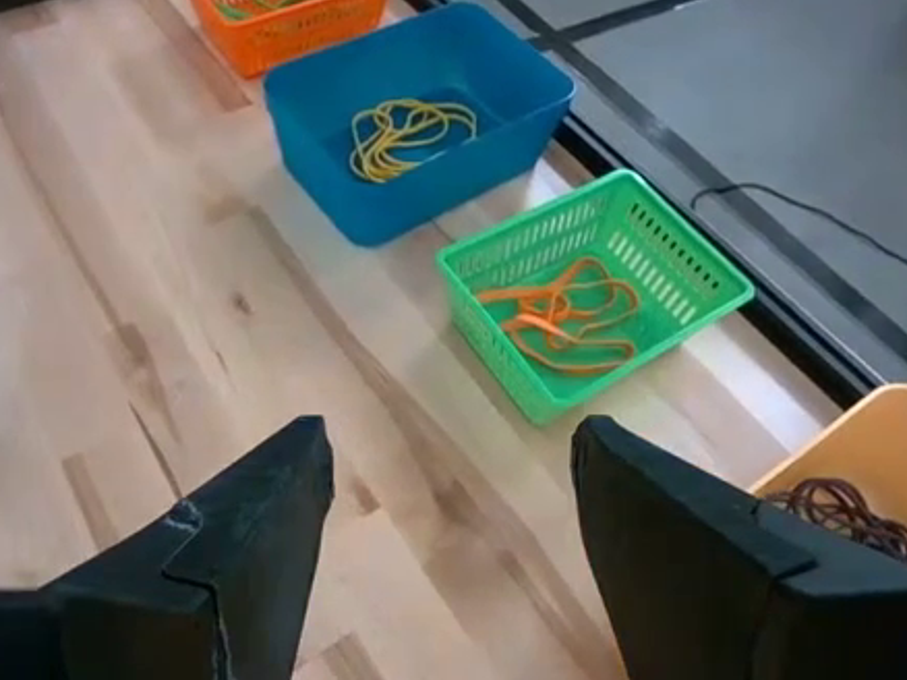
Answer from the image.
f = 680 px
From the hand's current position, the green basket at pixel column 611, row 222 is to the right.
The axial distance from the jaws to the green basket is 345mm.
